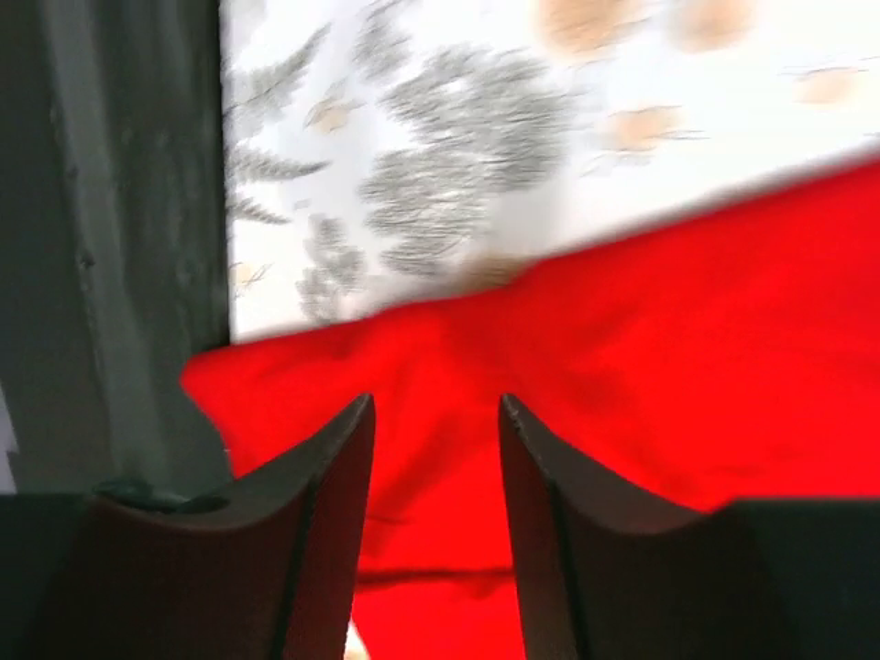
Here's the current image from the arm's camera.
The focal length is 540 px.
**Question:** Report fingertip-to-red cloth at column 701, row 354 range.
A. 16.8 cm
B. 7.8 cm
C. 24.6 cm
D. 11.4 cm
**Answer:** D

